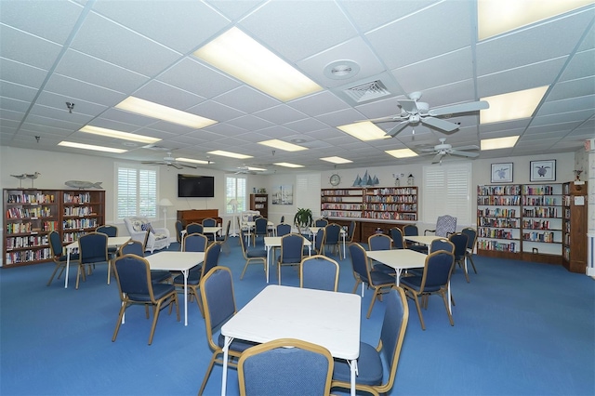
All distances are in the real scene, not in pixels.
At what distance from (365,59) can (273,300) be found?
7.32 feet

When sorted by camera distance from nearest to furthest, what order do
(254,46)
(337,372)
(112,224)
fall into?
(337,372)
(254,46)
(112,224)

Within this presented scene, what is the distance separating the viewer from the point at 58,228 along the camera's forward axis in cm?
679

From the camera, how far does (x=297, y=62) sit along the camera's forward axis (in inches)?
98.2

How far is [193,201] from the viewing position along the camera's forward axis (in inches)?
412

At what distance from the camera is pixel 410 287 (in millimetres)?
3422

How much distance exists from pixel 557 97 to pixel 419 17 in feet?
8.59

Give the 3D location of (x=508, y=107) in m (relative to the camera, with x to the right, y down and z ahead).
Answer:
(2.92, -1.26, 3.77)

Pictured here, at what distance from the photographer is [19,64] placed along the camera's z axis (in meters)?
2.51

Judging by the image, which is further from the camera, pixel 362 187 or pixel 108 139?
pixel 362 187

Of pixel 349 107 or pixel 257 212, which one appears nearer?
pixel 349 107

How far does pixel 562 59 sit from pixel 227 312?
3710 mm

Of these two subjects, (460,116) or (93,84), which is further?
(460,116)

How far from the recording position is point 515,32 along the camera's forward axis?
6.66 feet

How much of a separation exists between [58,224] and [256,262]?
5.06 metres

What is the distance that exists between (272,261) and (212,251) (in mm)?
2800

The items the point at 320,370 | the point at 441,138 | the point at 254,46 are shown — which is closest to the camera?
the point at 320,370

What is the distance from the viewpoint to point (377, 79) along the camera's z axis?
2793mm

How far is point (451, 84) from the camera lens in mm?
2887

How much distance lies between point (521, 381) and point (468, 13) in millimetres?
3030

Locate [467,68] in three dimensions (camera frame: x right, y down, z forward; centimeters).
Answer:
(160, -122, 256)

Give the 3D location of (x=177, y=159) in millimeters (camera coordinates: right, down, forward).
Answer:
(-3637, -1166, 8211)

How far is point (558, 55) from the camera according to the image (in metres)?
2.33
